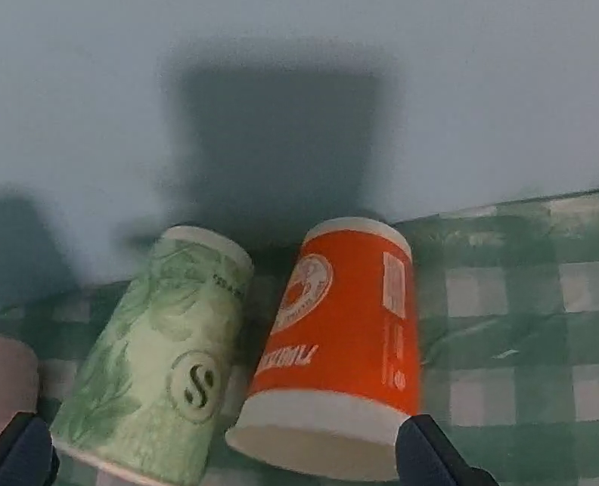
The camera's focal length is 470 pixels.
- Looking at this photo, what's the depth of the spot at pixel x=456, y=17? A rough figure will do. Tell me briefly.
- 16 cm.
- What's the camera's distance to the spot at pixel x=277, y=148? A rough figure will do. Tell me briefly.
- I'd estimate 22 cm.
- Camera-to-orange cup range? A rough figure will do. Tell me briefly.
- Its depth is about 17 cm.
